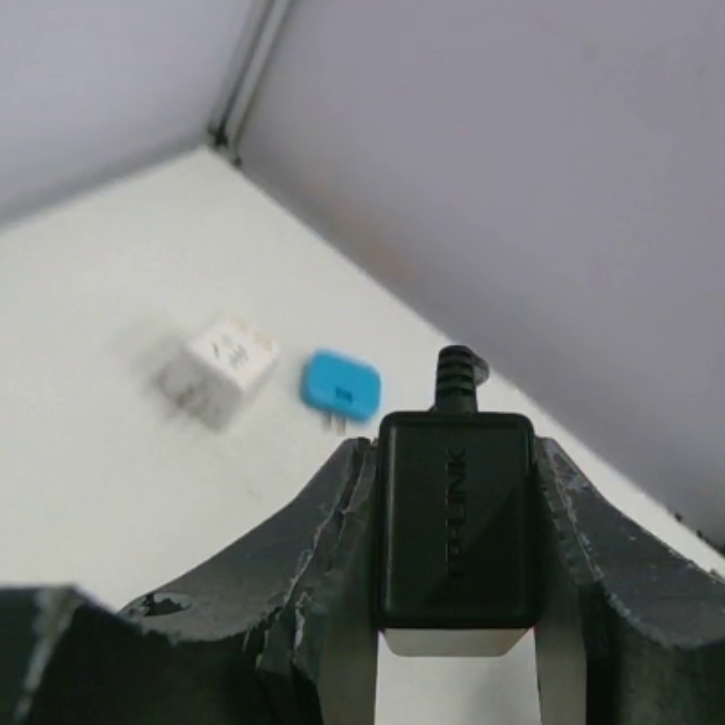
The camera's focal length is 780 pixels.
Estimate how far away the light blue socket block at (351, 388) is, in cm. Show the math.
True size ~ 6.4 cm
Opposite edges: (305, 374), (380, 398)
Size in pixels = sqrt((380 - 305)**2 + (398 - 374)**2) = 79 px
Distance = focal length * true size / size in pixels = 780 * 6.4 / 79 = 63.2 cm
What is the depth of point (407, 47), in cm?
69.9
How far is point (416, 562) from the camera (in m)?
0.12
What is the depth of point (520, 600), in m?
0.11
